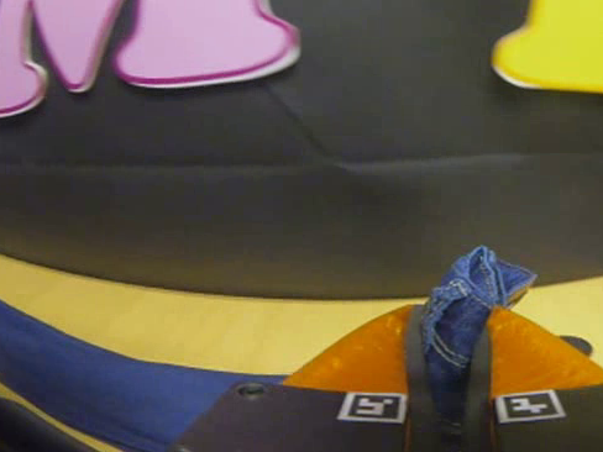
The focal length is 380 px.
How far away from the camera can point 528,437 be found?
5.2 cm

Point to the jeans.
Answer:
(466, 306)

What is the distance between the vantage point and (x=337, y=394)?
0.272 feet

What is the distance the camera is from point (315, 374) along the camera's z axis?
99mm

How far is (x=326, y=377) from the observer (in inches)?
3.83
